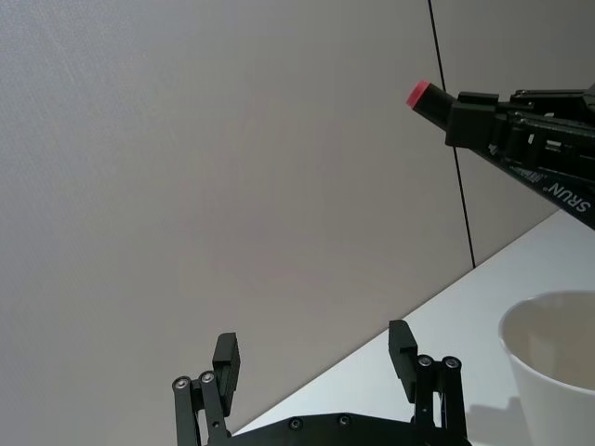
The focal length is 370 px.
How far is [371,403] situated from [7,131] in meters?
0.369

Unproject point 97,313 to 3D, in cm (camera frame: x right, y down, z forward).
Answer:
(-15.7, 7.5, 28.3)

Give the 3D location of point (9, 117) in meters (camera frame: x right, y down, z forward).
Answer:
(-0.194, -0.067, 0.244)

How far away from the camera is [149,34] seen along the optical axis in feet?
0.911

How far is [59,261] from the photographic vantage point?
0.875ft

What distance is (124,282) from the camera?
0.290 m

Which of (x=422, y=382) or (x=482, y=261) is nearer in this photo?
(x=422, y=382)

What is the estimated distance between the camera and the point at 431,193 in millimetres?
446

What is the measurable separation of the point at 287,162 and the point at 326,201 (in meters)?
0.059

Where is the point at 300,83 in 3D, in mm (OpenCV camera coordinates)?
(2, -127, 344)

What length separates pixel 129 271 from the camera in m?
0.291

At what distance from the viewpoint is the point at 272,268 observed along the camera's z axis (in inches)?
13.88

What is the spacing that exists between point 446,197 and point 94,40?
401 millimetres

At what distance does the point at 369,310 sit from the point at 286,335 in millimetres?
106

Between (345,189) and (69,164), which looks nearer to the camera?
(69,164)

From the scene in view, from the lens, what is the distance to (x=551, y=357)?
0.772ft

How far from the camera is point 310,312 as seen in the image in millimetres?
379

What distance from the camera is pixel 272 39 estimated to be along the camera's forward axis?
1.067ft

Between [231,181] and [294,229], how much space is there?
7.9cm

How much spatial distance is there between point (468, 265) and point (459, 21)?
307 mm

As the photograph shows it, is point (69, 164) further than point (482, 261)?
No

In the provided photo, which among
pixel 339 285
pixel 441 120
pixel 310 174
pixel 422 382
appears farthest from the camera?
pixel 339 285

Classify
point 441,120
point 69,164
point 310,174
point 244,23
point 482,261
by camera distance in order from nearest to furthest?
point 441,120 < point 69,164 < point 244,23 < point 310,174 < point 482,261
